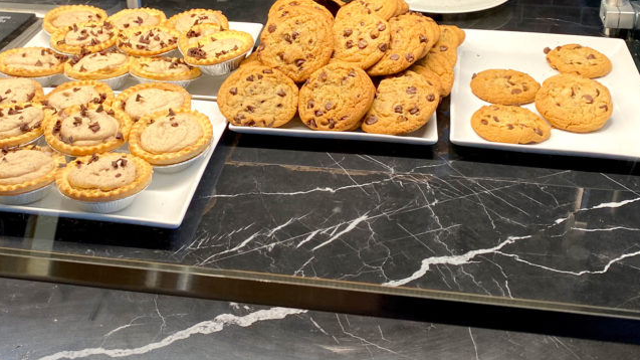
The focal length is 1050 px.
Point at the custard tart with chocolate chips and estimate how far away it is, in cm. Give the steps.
Location: (103, 177)
Edges: (57, 183), (152, 171)
Size in pixels = √((152 - 57)² + (183 - 171)²) = 96 px
Real size ≈ 8.7 cm
Distance = focal length · real size / size in pixels = 1050 · 8.7 / 96 = 95.2 cm
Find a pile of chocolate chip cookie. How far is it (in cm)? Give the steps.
Location: (344, 64)
Edges: (228, 76), (454, 54)
Size in pixels = √((454 - 228)² + (76 - 54)²) = 227 px
Real size ≈ 23.7 cm
Distance = focal length · real size / size in pixels = 1050 · 23.7 / 227 = 109.6 cm
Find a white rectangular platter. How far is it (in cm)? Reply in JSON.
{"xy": [143, 210], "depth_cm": 95.4}
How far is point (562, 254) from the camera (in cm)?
91.3
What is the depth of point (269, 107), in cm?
106.8
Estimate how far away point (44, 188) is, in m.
0.98
